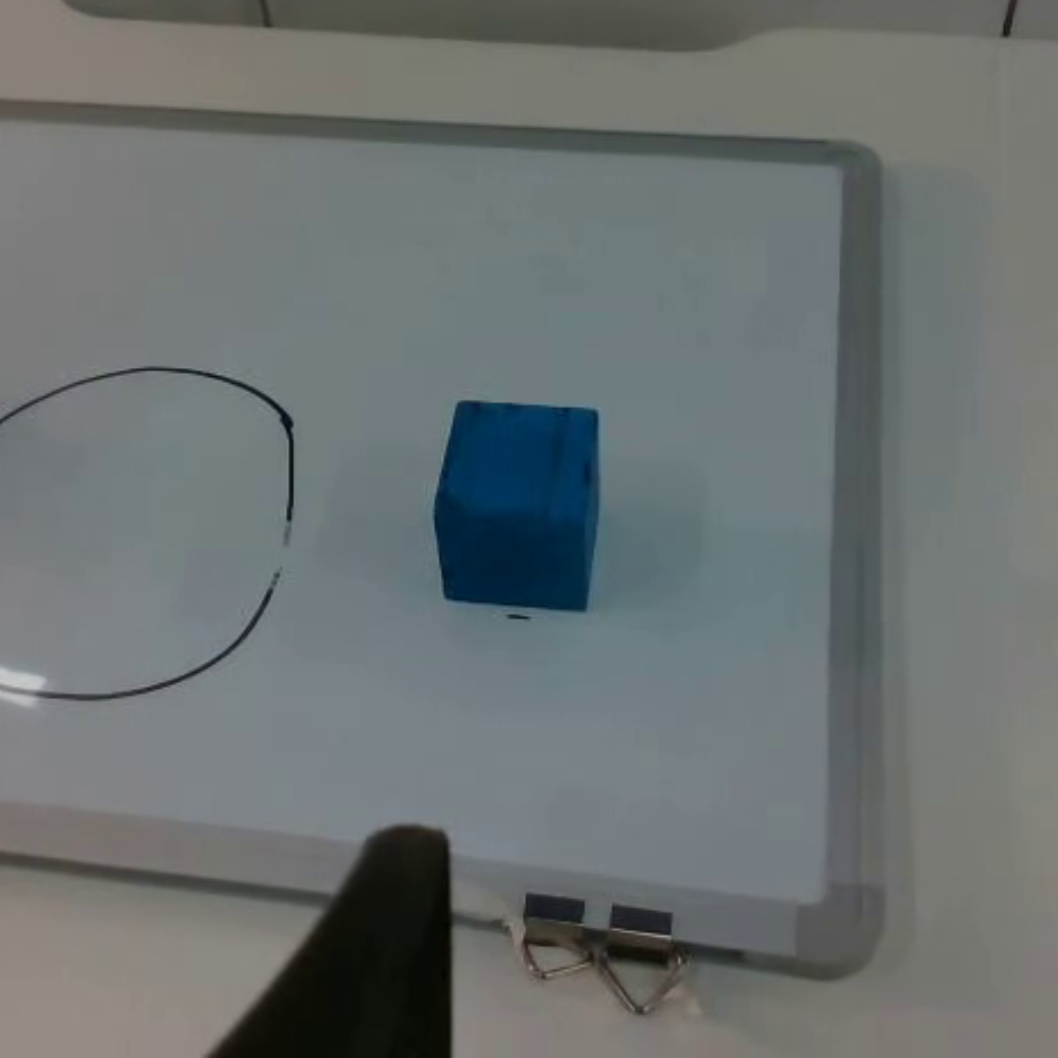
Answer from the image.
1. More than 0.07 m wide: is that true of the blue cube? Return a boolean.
False
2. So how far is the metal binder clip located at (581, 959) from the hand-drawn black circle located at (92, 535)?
0.237 m.
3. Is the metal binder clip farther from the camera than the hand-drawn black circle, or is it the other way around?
The hand-drawn black circle.
